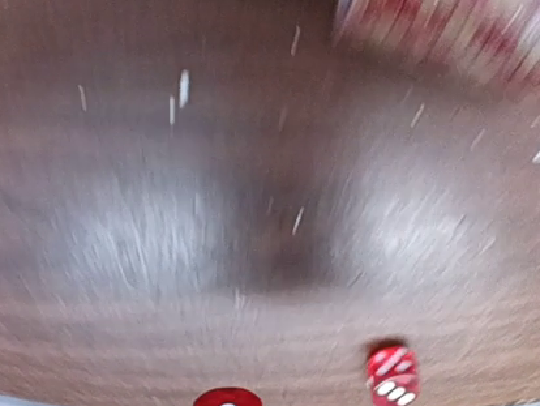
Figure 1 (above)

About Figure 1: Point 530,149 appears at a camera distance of 12.6 cm.
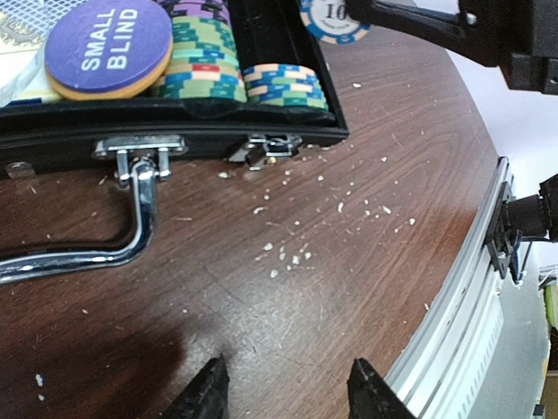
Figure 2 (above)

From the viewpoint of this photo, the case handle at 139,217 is 10.0 cm away.
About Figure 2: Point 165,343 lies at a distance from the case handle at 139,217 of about 5.2 cm.
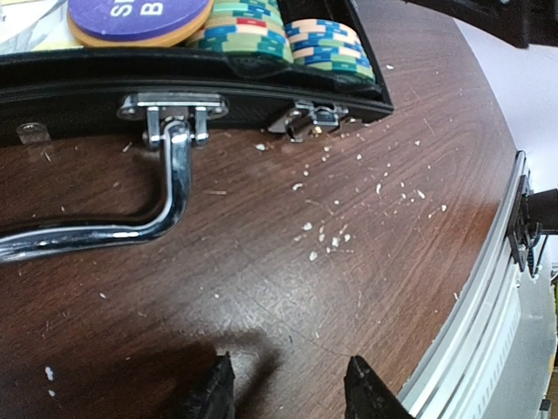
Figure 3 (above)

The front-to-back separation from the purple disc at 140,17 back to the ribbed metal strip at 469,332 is 14.1 cm.
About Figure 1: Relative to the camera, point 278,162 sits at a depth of 13.0 cm.
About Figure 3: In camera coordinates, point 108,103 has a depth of 7.0 cm.
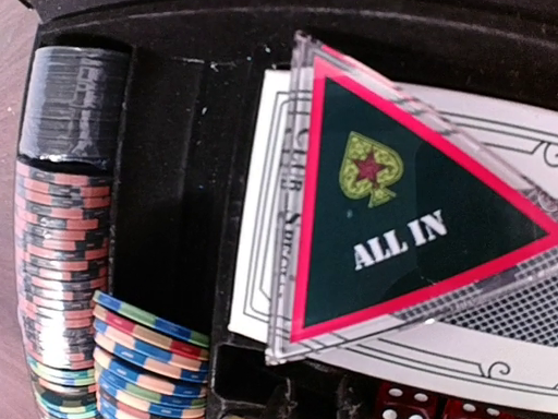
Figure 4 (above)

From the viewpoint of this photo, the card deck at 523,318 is 5.8 cm away.
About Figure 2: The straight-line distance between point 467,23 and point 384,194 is 13.1 cm.
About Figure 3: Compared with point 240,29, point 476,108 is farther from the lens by 23.4 cm.
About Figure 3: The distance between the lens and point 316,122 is 10.4 cm.
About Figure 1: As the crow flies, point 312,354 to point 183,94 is 9.7 cm.
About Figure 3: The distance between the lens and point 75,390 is 6.9 cm.
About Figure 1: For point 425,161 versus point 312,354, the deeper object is point 312,354.
